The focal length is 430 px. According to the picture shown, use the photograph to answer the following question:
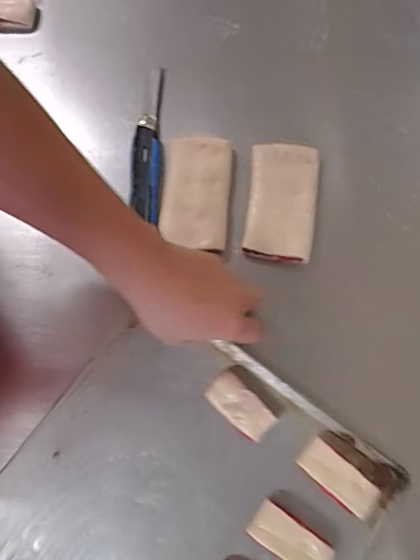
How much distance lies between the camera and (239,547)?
41.0 cm

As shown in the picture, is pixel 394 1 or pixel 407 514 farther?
pixel 394 1

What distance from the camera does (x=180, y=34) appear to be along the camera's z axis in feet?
1.881

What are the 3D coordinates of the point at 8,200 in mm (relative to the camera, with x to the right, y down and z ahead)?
(-152, -60, 327)

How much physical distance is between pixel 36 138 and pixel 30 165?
0.80 inches

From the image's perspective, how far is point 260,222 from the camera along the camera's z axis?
0.471 meters

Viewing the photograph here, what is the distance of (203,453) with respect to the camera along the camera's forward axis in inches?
16.60

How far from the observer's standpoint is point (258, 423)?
16.52 inches

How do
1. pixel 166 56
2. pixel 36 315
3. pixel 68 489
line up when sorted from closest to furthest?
pixel 68 489, pixel 36 315, pixel 166 56

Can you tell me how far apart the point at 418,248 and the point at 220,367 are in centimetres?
26.4

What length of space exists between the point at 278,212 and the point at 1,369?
34.2cm

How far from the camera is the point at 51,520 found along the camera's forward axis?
41.2cm

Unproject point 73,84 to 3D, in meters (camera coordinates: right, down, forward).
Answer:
(-0.170, -0.244, 0.544)

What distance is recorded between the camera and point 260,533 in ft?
1.309

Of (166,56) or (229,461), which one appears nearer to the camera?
(229,461)

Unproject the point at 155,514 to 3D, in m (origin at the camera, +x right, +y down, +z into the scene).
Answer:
(-0.053, 0.227, 0.411)

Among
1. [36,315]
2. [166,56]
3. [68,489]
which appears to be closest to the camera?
[68,489]

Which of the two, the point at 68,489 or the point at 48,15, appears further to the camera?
the point at 48,15

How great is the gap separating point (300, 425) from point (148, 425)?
0.503 feet

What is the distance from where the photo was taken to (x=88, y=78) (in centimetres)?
55.0

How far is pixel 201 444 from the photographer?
42.4 centimetres

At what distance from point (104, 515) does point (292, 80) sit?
54.8cm

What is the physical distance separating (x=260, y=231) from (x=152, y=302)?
17.0 centimetres
